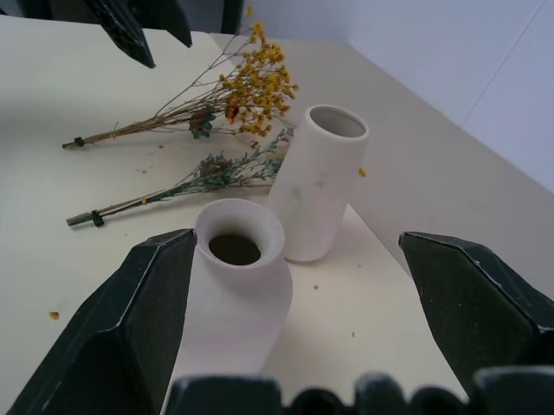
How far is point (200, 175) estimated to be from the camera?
1.190 feet

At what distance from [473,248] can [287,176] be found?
22.4 centimetres

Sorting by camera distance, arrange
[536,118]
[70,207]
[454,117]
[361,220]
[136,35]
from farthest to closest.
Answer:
[454,117]
[536,118]
[361,220]
[70,207]
[136,35]

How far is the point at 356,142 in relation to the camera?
10.23 inches

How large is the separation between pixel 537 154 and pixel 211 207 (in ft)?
2.070

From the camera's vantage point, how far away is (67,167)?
14.02 inches

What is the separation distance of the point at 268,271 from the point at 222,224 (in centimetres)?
3.8

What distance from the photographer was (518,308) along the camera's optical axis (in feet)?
0.198

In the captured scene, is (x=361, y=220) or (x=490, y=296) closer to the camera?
(x=490, y=296)

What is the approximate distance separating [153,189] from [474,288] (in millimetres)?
337

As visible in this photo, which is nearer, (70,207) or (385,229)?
(70,207)

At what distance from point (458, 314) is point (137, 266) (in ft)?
0.232

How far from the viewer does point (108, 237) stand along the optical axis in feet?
1.004

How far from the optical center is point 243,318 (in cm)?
16.3

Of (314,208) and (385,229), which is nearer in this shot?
(314,208)

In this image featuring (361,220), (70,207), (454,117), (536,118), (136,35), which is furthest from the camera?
(454,117)

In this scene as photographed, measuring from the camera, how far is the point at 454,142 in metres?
0.642

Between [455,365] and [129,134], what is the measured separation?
42.6 cm

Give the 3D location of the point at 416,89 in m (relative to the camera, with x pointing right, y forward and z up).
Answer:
(0.321, 0.764, 0.264)

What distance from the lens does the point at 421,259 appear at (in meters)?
0.093

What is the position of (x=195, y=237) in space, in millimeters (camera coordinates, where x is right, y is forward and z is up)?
(-23, 102, -9)

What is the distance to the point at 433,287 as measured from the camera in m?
0.087

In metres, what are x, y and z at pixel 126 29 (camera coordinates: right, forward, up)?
(-0.111, 0.257, 0.135)
